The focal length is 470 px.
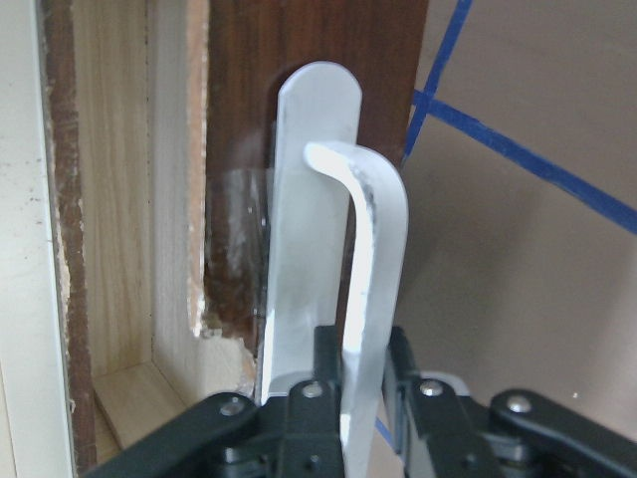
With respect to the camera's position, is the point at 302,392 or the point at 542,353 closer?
the point at 302,392

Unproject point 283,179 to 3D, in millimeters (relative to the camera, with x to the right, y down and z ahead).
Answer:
(-12, -16, 128)

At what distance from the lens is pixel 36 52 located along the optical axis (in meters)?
0.191

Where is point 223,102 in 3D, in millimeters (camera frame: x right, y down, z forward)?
(-26, -34, 118)

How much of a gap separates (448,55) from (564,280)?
146 millimetres

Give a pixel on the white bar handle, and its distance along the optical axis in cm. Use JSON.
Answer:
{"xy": [373, 289], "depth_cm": 12.3}

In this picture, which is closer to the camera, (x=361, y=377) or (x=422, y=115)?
(x=361, y=377)

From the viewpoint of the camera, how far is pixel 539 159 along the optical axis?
0.246 m

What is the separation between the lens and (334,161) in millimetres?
121

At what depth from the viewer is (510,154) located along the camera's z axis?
0.258 metres

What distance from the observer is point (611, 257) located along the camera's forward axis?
226 millimetres

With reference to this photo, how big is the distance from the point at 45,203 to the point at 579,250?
0.855ft

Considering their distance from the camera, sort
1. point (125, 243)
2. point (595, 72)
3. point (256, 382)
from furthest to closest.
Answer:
point (125, 243)
point (595, 72)
point (256, 382)

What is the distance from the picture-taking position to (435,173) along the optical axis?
0.981 ft

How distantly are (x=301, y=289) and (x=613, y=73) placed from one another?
18.3cm

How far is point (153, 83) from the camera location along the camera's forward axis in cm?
33.9

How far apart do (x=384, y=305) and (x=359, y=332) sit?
0.010 metres

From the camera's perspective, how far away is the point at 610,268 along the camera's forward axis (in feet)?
0.743
